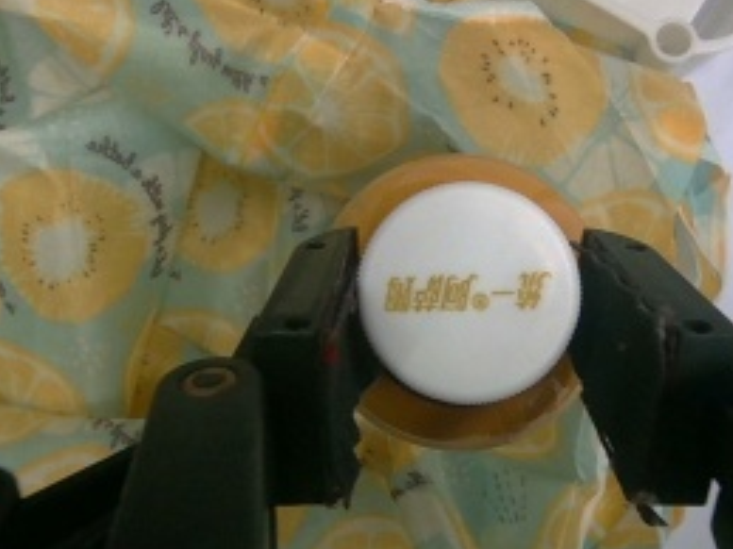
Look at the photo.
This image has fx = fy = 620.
Query: Depth of the cloth at x=69, y=176 from the viewer? Reply in plain English.
Result: The distance from the camera to the cloth at x=69, y=176 is 184 mm.
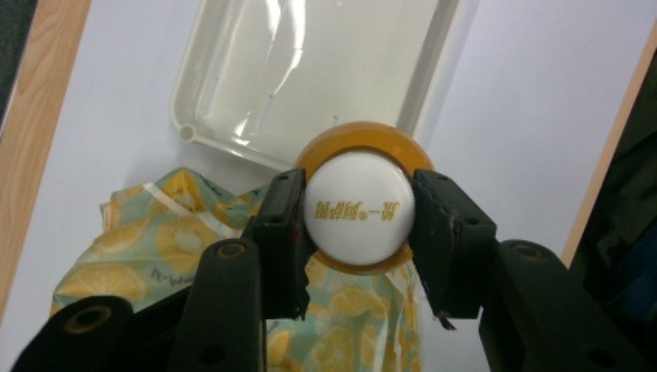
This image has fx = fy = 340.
Query: Depth of the jar at x=357, y=208 from the viewer? Reply in plain English.
Result: The distance from the camera to the jar at x=357, y=208 is 95 mm.
